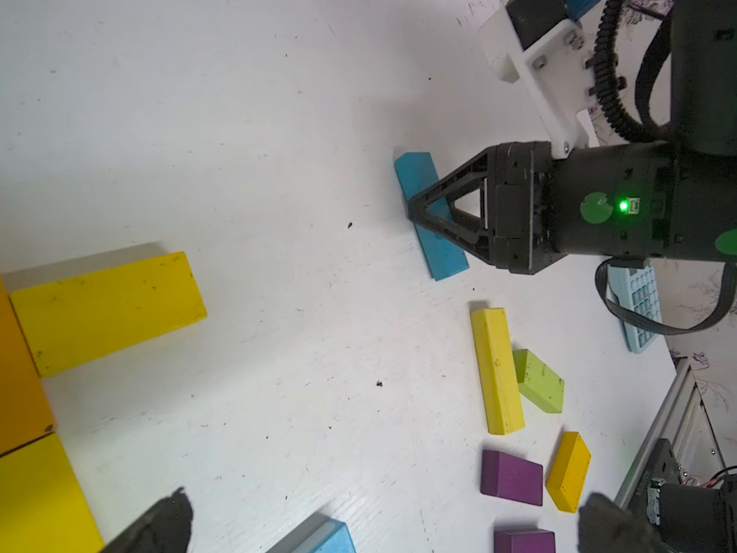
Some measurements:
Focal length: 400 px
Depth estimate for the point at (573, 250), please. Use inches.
9.0 in
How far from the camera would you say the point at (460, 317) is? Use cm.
30.9 cm
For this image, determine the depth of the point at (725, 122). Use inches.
5.9 in
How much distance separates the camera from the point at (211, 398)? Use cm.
18.7 cm
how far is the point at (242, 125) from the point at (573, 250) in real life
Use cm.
20.1 cm
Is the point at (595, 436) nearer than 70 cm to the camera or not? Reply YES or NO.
YES
